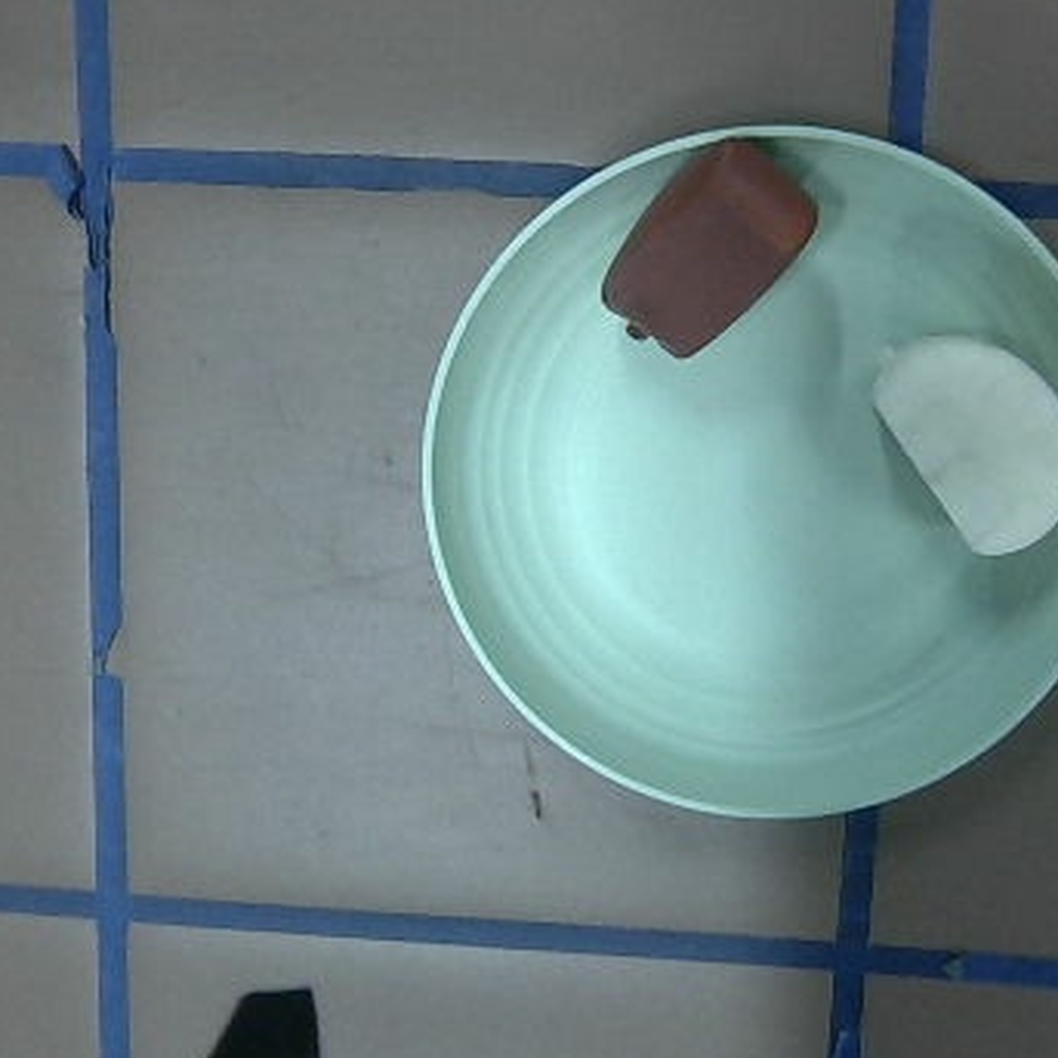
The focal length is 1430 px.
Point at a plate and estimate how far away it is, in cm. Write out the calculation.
Pixel: (698, 566)
Opposite edges: (775, 128), (775, 815)
Apparent span = 815 − 128 = 687 px
Real span ≈ 19.8 cm
Depth = focal length × real span ÷ apparent span = 1430 × 19.8 ÷ 687 = 41.2 cm
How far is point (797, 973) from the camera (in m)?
0.462
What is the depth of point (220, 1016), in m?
0.476
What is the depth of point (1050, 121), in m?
0.409
